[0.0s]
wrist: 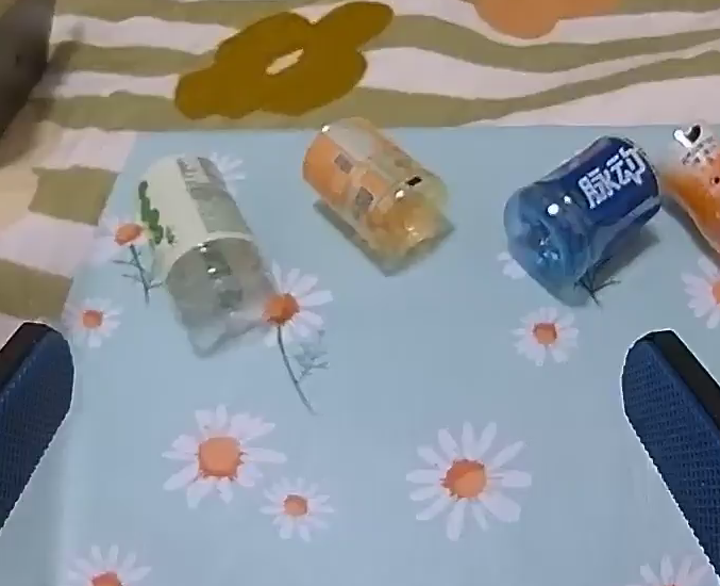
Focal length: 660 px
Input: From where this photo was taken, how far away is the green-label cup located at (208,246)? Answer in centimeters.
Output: It's 36.6 cm away.
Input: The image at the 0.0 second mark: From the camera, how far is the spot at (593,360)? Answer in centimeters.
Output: It's about 37.1 cm away.
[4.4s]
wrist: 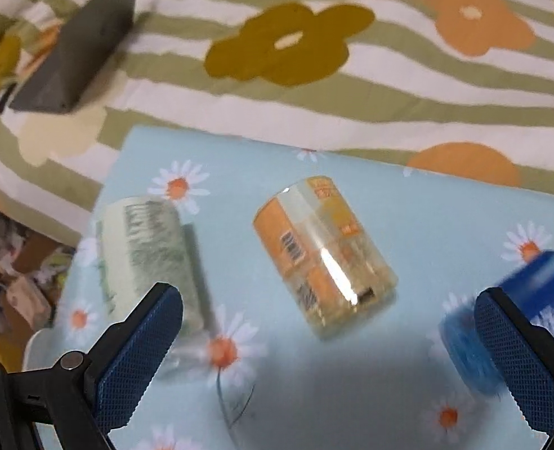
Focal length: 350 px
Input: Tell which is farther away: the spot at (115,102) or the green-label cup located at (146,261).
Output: My answer is the spot at (115,102).
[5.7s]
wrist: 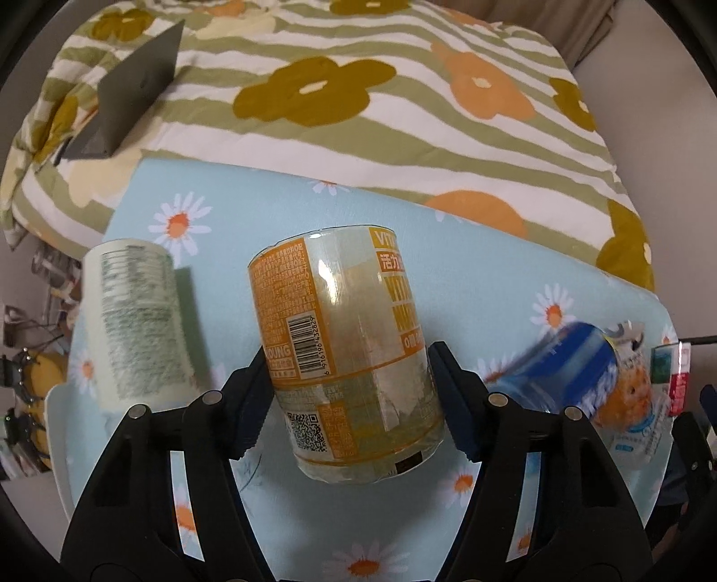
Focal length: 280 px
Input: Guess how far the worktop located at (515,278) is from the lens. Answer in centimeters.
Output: Around 17.8 cm.
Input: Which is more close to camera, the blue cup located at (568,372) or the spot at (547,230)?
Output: The blue cup located at (568,372).
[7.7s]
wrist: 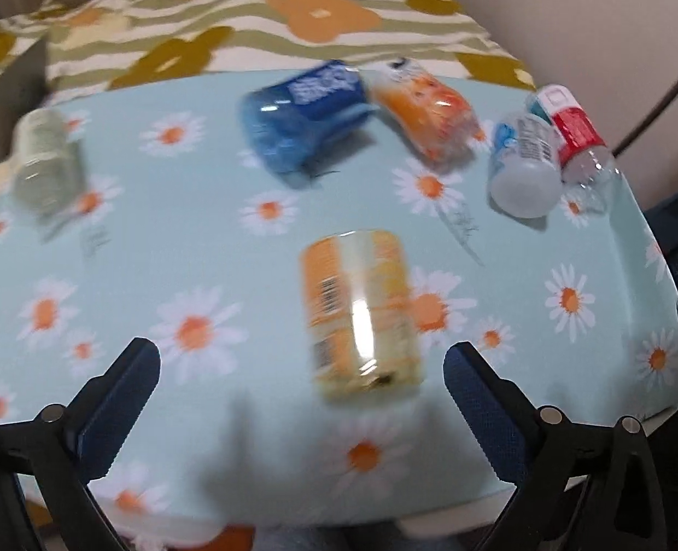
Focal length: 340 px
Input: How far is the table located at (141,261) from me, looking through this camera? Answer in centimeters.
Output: I'd say 21.4 cm.
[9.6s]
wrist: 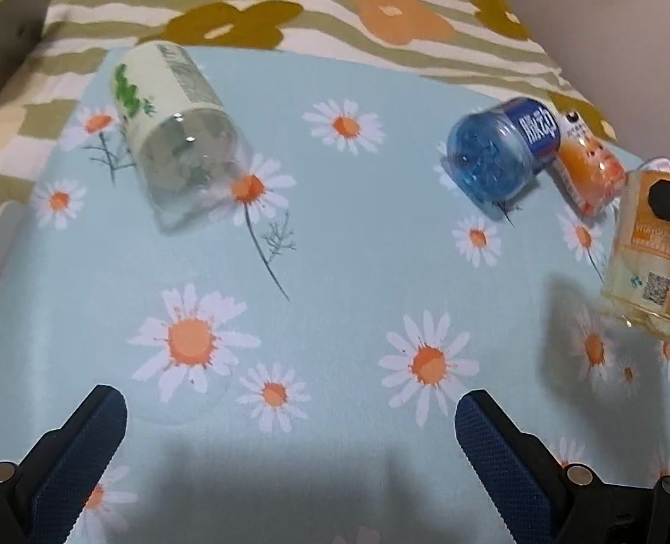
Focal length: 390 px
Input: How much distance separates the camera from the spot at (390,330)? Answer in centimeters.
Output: The camera is 22.1 cm from the spot at (390,330).
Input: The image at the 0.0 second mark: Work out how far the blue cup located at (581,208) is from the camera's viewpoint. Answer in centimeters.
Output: Roughly 35.9 cm from the viewpoint.
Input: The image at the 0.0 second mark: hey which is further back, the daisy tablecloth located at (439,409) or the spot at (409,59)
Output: I'd go with the spot at (409,59).
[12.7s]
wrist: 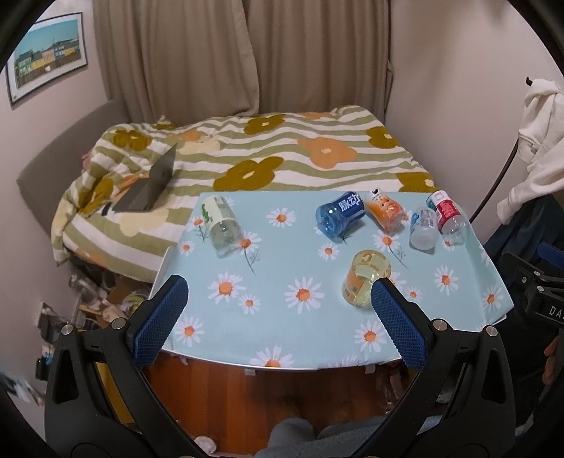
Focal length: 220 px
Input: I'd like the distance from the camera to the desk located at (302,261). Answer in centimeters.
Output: 39.0 cm or so.
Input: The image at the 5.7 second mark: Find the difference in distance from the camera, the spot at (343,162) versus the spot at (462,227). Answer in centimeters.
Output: Estimated 18.9 cm.
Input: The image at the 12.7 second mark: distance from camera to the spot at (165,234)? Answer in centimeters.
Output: The camera is 72.2 cm from the spot at (165,234).
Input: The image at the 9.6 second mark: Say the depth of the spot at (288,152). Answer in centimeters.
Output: 26.0 cm, roughly.
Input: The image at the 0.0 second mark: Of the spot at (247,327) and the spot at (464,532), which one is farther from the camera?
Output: The spot at (247,327), it's more distant.
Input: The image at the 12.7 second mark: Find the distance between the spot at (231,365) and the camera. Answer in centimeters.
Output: Approximately 25.9 cm.
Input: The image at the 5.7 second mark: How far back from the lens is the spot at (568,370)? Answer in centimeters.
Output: Close to 10.9 cm.
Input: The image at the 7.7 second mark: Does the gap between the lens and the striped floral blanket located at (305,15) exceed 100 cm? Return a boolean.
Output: False
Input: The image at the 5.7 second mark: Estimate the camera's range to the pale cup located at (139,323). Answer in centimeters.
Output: Around 9.7 cm.
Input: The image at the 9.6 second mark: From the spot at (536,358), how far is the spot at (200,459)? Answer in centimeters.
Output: roughly 21.7 cm
